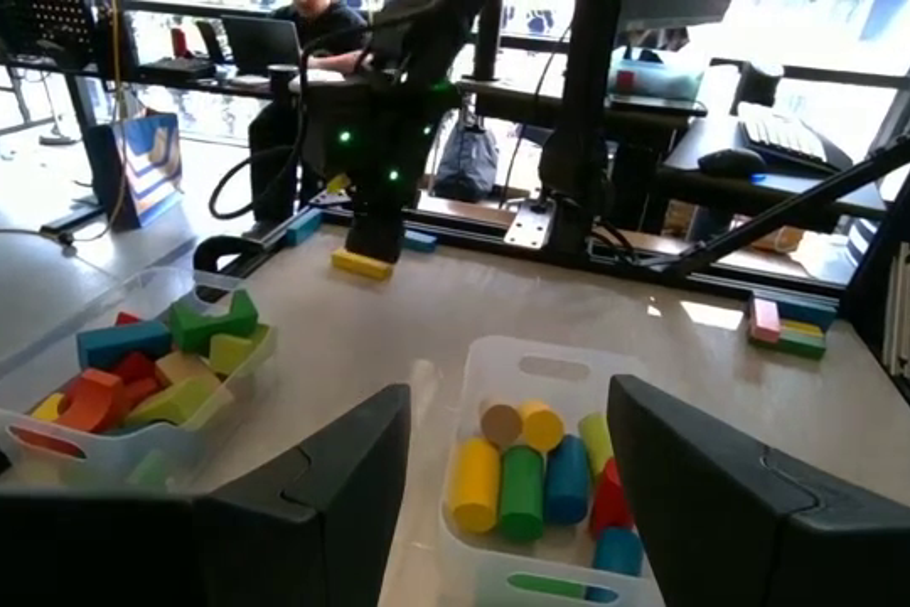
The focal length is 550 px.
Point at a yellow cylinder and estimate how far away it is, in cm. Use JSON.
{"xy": [477, 471], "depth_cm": 37.5}
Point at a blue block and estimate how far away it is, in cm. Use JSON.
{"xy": [107, 344], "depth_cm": 40.1}
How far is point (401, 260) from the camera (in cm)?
71.6
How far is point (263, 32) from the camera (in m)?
2.132
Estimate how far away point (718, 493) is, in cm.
6.8
